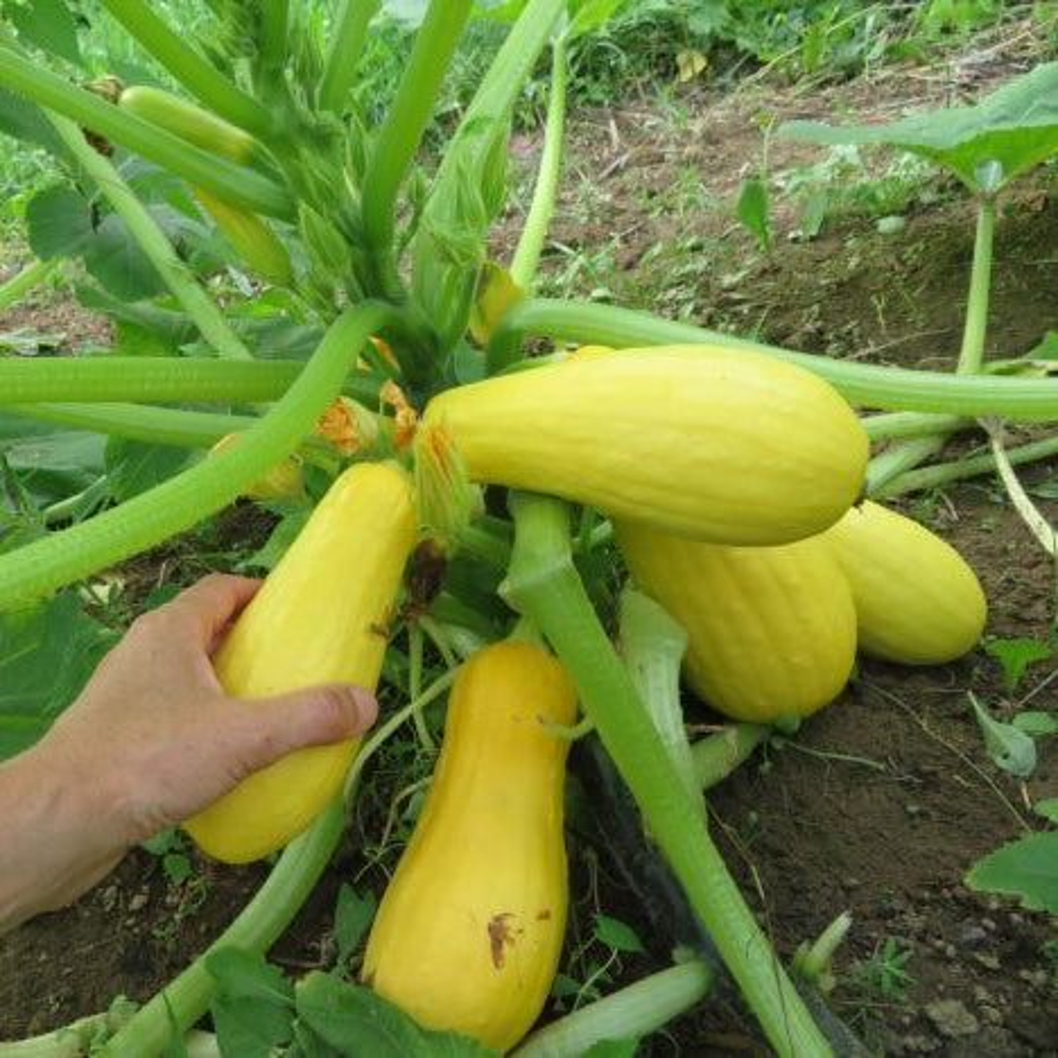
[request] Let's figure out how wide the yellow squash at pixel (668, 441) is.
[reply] Around 0.081 m across.
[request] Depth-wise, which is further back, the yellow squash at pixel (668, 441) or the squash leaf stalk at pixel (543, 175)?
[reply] The more distant is the squash leaf stalk.
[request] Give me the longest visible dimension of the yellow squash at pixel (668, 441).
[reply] I'd guess 0.195 m.
